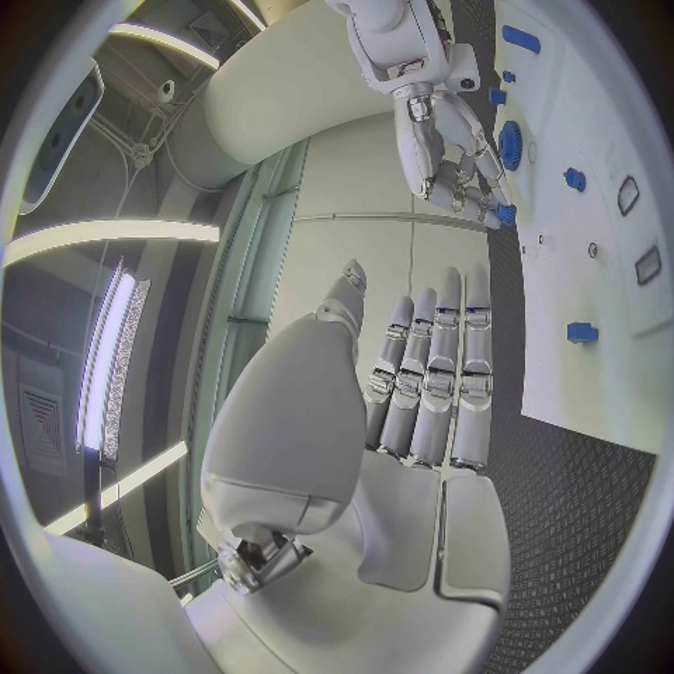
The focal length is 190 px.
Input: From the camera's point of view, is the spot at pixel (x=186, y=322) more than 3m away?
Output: No.
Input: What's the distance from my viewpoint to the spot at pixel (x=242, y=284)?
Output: About 1.75m.
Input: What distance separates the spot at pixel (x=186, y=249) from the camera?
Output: About 1.50m.
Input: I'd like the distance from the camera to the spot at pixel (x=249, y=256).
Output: About 1.76m.
